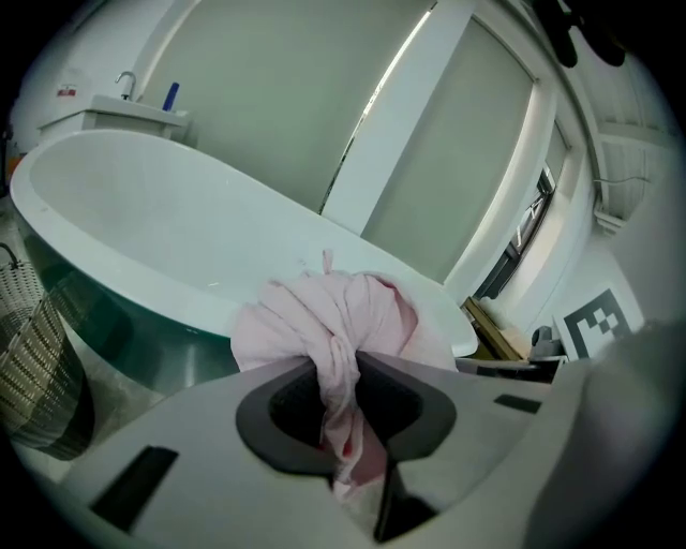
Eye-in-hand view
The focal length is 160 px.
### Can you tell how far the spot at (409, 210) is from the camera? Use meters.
0.861 meters

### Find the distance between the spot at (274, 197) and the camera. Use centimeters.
59.1 centimeters

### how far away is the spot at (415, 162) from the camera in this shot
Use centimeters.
73.0 centimeters

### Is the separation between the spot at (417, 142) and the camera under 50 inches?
yes

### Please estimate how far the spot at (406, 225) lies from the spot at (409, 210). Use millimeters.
90 millimeters

